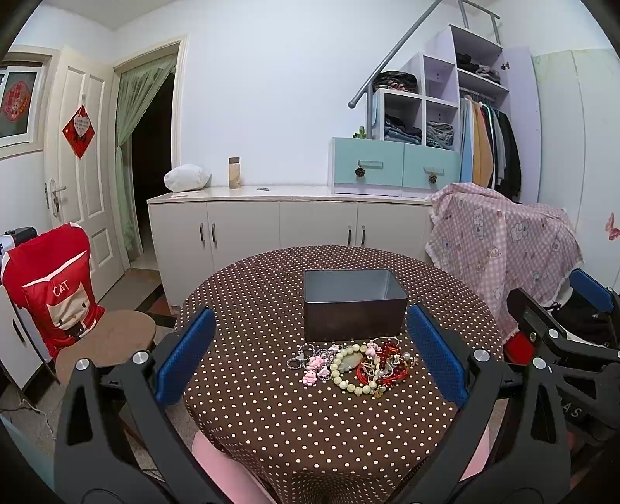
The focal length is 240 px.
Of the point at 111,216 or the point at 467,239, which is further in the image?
the point at 111,216

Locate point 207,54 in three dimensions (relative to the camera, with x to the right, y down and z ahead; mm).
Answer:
(-756, -1346, 1231)

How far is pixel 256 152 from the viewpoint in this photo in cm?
147.7

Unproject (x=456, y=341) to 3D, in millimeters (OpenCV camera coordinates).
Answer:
(55, 39, 73)

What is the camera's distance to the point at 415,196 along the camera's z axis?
3.913 ft

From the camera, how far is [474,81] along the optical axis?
40.00 inches

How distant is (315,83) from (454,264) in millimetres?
1357

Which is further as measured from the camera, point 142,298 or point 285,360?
point 142,298

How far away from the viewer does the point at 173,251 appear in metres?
1.190

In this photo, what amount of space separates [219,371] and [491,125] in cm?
162.6

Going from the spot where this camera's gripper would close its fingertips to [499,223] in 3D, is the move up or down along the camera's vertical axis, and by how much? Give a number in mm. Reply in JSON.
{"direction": "up", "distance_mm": 97}

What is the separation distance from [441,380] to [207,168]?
1726 mm

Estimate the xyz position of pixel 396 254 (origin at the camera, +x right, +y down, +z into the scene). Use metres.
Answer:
(0.226, 0.040, 0.608)

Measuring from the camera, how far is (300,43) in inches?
48.05

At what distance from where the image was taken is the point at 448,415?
0.569ft

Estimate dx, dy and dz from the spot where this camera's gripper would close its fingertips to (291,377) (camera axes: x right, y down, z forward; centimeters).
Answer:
(-2.3, 12.7, 11.8)

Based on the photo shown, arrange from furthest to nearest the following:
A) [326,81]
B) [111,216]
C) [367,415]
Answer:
[111,216], [326,81], [367,415]

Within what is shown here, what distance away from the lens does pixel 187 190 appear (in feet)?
4.442

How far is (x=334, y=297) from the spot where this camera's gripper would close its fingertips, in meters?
0.179

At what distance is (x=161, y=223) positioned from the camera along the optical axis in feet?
3.732

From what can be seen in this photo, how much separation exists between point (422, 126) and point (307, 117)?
2.367 ft

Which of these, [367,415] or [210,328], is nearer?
[210,328]

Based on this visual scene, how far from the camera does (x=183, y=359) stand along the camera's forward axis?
0.239 ft

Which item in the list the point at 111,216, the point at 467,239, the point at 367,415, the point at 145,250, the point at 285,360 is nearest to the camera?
the point at 367,415

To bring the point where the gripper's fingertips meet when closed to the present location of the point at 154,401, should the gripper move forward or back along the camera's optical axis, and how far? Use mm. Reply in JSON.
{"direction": "back", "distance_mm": 86}

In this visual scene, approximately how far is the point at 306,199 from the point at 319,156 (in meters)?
0.515

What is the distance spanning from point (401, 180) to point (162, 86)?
2054 mm
